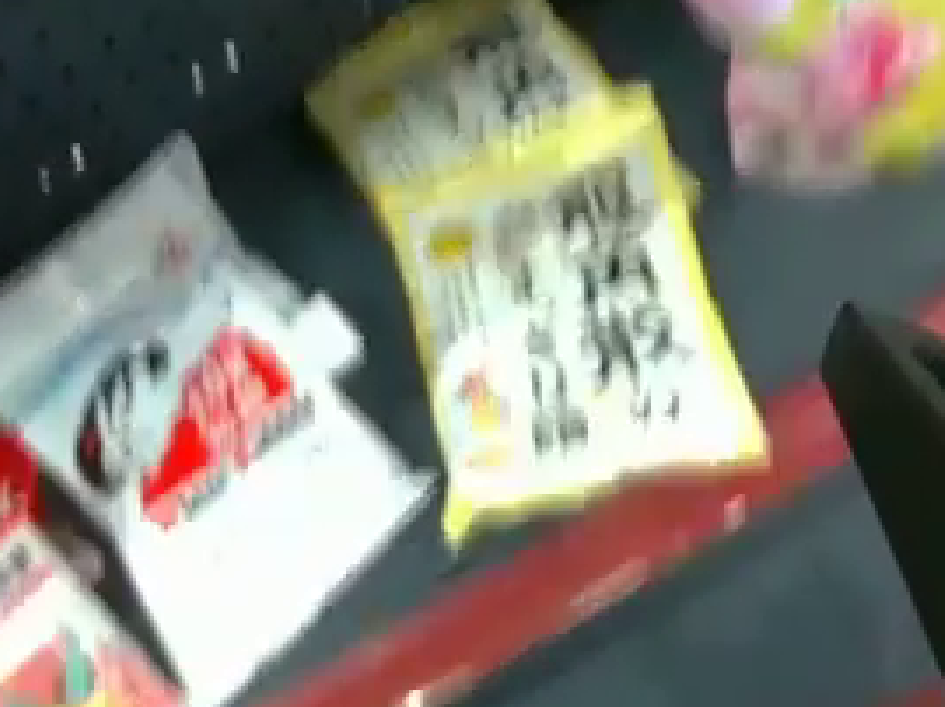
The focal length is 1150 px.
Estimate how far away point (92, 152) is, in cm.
60.2
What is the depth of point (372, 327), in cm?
54.3
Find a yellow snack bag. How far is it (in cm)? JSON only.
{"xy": [589, 390], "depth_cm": 46.5}
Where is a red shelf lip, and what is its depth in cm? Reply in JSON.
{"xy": [400, 677], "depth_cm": 48.6}
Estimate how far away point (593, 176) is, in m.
0.52
